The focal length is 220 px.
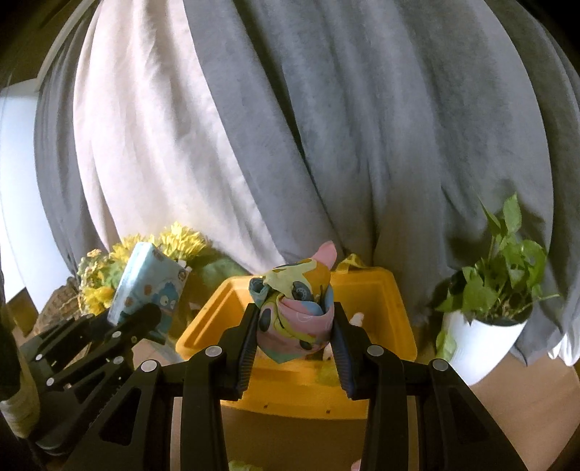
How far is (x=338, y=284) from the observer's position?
0.352 meters

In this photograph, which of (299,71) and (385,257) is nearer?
(299,71)

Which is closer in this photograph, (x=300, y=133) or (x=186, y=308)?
(x=300, y=133)

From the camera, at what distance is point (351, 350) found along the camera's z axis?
0.078 meters

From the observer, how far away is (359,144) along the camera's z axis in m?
0.298

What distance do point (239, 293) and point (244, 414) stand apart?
21.7 cm

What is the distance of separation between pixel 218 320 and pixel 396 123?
1.227ft

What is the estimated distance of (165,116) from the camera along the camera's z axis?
0.287m

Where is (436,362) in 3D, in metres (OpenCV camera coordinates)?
(0.053, 0.042, 0.063)

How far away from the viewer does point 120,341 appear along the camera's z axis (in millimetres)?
92

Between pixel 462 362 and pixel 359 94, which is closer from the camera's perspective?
pixel 462 362

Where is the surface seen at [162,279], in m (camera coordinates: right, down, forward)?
(-0.103, 0.024, 0.154)

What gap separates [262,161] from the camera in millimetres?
304

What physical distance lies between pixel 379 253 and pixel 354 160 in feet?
0.496

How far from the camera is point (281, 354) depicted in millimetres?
104

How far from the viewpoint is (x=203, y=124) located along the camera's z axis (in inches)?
13.93

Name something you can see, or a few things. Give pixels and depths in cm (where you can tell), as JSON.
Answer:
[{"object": "yellow bin", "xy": [392, 308], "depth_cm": 26.5}, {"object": "tissue pack", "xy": [148, 286], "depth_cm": 14.2}, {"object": "bundled pastel cloth", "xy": [293, 311], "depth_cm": 10.0}, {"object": "white pot", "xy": [486, 319]}]

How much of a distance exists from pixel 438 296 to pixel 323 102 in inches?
15.31
